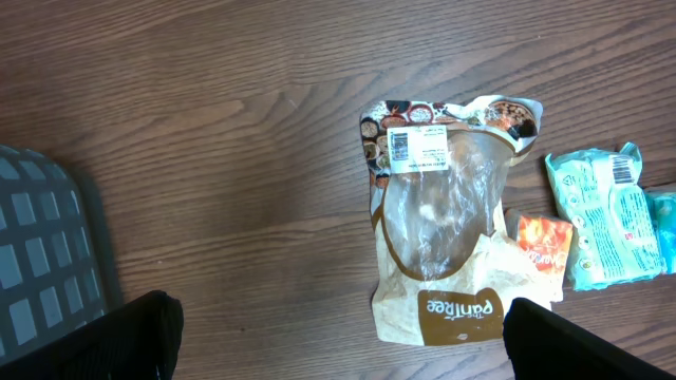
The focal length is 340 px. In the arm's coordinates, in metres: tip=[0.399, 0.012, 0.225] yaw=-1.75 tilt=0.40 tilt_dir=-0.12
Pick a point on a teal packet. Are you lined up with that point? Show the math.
Teal packet: at (614, 258)
Where the gripper would land: (343, 214)
Error right in the picture ≈ 0.231 m
Error up in the picture ≈ -0.031 m
Picture right, in the arm's axes = (cos(yaw), sin(yaw)) = (cos(-1.75), sin(-1.75)) = (-0.178, -0.984)
Picture up, in the arm's axes = (-sin(yaw), cos(yaw)) = (0.984, -0.178)
Move = error right × picture right + error up × picture up = 0.231 × (-0.178, -0.984) + (-0.031) × (0.984, -0.178) = (-0.072, -0.222) m
Target = tip + move = (0.399, 0.012) + (-0.072, -0.222) = (0.327, -0.210) m
Length of the move = √((-0.072)² + (-0.222)²) = 0.233 m
Lined up (within 0.02 m)? 0.233 ≥ 0.02, so no
